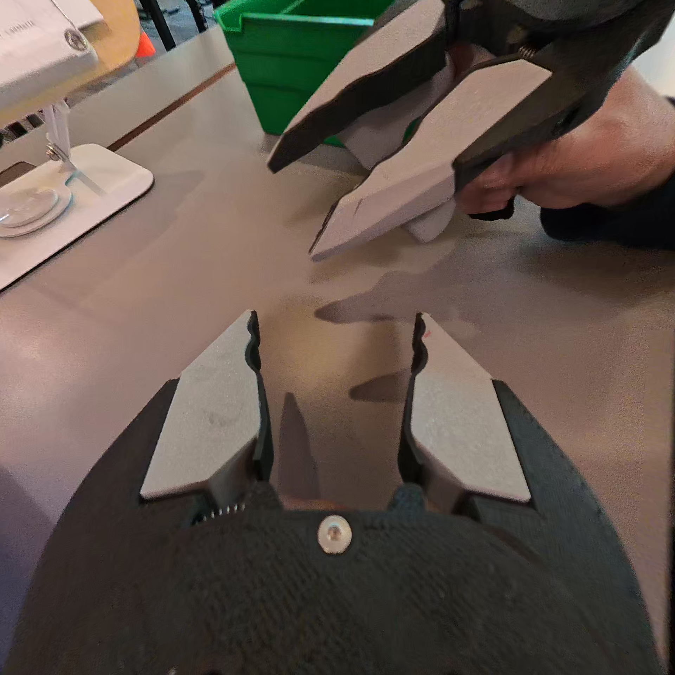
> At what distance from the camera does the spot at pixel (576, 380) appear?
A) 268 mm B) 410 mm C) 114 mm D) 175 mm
D
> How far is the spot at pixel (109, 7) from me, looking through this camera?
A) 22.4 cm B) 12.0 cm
A
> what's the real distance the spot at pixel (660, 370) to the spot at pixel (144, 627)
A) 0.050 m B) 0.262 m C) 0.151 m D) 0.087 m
B
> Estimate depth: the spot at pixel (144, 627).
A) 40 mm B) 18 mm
A
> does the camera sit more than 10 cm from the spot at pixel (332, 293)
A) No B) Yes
B
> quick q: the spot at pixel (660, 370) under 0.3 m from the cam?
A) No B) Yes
B
